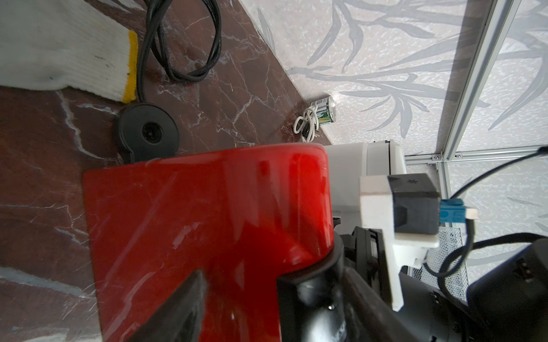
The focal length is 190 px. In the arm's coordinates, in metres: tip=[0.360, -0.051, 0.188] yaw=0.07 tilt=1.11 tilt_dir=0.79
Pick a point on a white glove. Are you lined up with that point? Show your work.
White glove: at (65, 44)
Spot straight below the gripper: (272, 278)
Offset right in the picture ≈ -0.062 m
Offset up in the picture ≈ 0.156 m
Picture right, in the arm's axes = (cos(yaw), sin(yaw)) = (cos(0.07), sin(0.07)) = (0.998, 0.070)
Picture up, in the arm's axes = (-sin(yaw), cos(yaw)) = (-0.070, 0.998)
Move = offset right × picture right + offset up × picture up = -0.062 × (0.998, 0.070) + 0.156 × (-0.070, 0.998) = (-0.073, 0.151) m
Goal = tip + move = (0.360, -0.051) + (-0.073, 0.151) = (0.287, 0.100) m
Distance to move = √((-0.073)² + 0.151²) = 0.168 m
Lined up (within 0.02 m)? 0.168 ≥ 0.02, so no
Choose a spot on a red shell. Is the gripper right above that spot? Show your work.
Red shell: at (207, 222)
Spot straight below the gripper: (272, 278)
Offset right in the picture ≈ -0.021 m
Offset up in the picture ≈ 0.027 m
Picture right, in the arm's axes = (cos(yaw), sin(yaw)) = (cos(0.07), sin(0.07)) = (0.998, 0.070)
Picture up, in the arm's axes = (-sin(yaw), cos(yaw)) = (-0.070, 0.998)
Move = offset right × picture right + offset up × picture up = -0.021 × (0.998, 0.070) + 0.027 × (-0.070, 0.998) = (-0.023, 0.025) m
Goal = tip + move = (0.360, -0.051) + (-0.023, 0.025) = (0.337, -0.026) m
Distance to move = √((-0.023)² + 0.025²) = 0.034 m
Lined up (within 0.02 m)? 0.034 ≥ 0.02, so no
